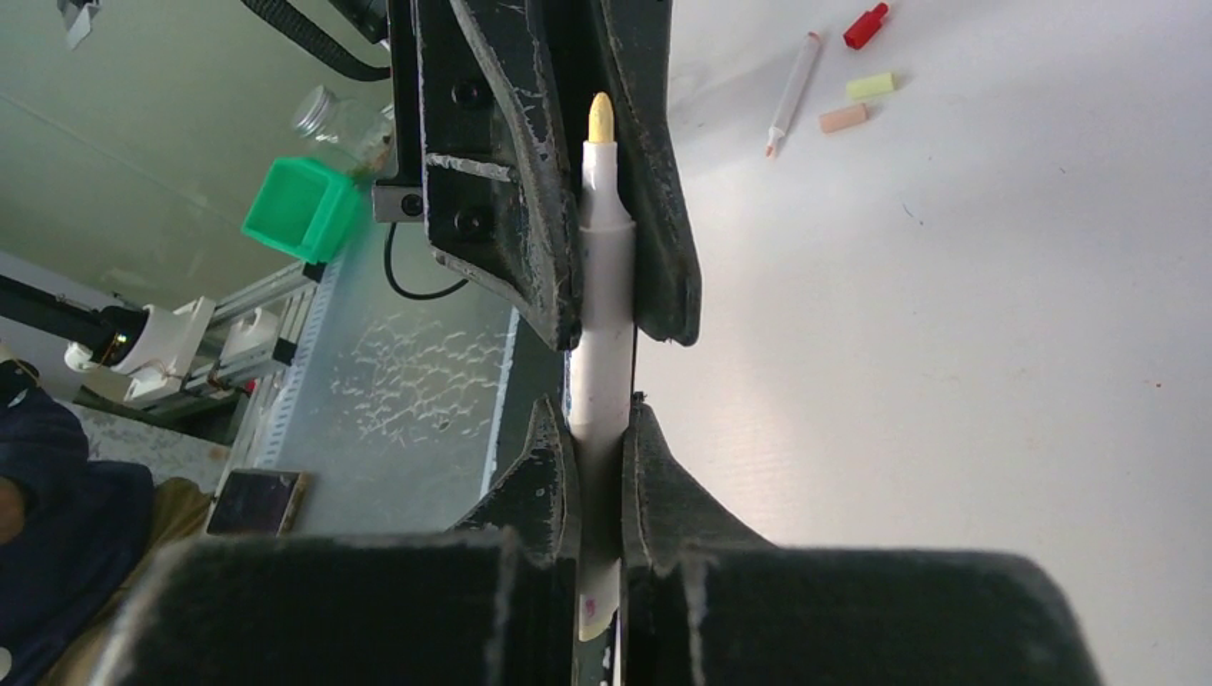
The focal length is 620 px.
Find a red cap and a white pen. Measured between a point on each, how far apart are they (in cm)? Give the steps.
Red cap: pixel (861, 32), depth ≈ 44.5 cm
White pen: pixel (599, 358), depth ≈ 10.3 cm
Offset across the image ≈ 29.4 cm
Depth offset = 44.5 − 10.3 = 34.2 cm
Total distance = √(offset across the image² + depth offset²) = √(29.4² + 34.2²) = 45.1 cm
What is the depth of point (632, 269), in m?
0.103
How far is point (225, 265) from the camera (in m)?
1.632
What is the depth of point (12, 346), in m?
0.970
